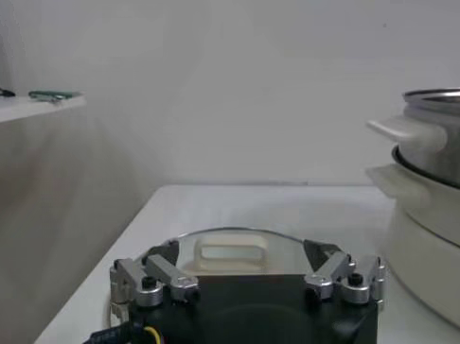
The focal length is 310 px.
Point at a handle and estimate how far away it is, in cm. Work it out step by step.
Position in the image: (417, 135)
Endpoints: (369, 121), (446, 143)
Size in the image = √((446 - 369)² + (143 - 121)²) = 80 px
Physical size ≈ 8.0 cm
Depth = focal length · physical size / size in the image = 310 · 8.0 / 80 = 31.0 cm
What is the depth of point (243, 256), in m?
0.35
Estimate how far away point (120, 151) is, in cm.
71.0
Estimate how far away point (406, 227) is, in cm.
35.6
